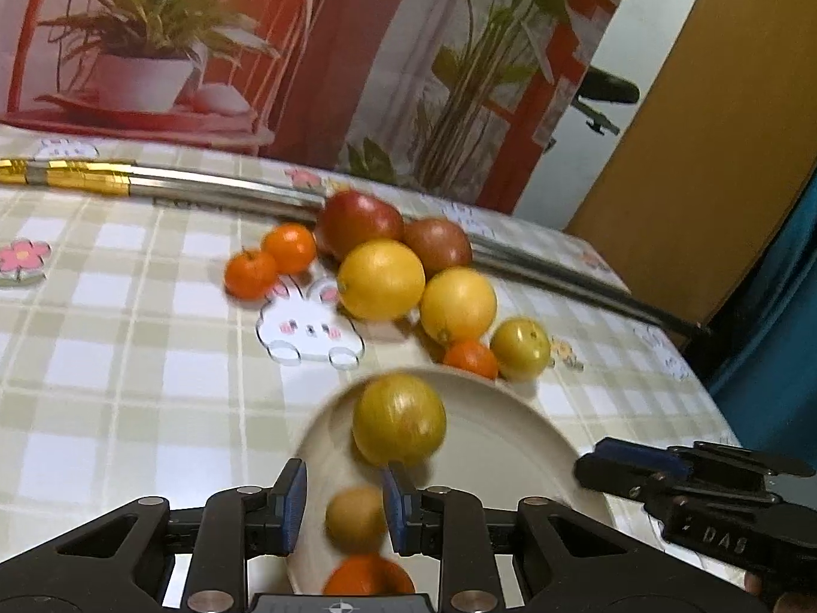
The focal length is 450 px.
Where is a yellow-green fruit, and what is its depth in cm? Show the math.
Position in the image: (398, 412)
Edges: (352, 421), (445, 416)
Span in the image = sqrt((445 - 352)^2 + (421 - 416)^2) = 93 px
Physical span: about 4.4 cm
Depth = focal length * physical span / span in the image = 450 * 4.4 / 93 = 21.3 cm
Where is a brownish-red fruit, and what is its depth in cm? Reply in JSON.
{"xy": [351, 218], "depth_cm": 31.5}
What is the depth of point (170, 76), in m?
0.502
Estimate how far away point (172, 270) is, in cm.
28.5
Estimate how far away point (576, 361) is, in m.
0.379
